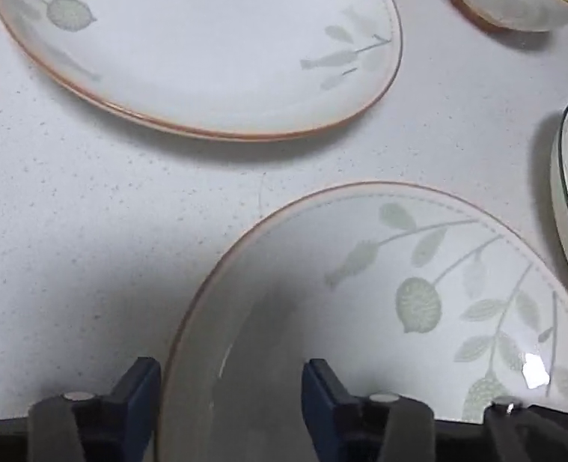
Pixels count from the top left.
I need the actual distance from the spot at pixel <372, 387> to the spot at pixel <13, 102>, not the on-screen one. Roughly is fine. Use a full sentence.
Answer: The spot at pixel <372, 387> and the spot at pixel <13, 102> sit about 17cm from each other.
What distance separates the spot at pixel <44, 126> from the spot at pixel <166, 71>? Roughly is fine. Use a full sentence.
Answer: In the real scene, the spot at pixel <44, 126> and the spot at pixel <166, 71> are separated by 6cm, point to point.
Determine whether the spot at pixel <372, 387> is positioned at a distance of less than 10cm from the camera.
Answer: no
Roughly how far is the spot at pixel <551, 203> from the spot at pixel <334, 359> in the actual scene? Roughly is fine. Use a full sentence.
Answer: The actual distance between the spot at pixel <551, 203> and the spot at pixel <334, 359> is close to 18cm.
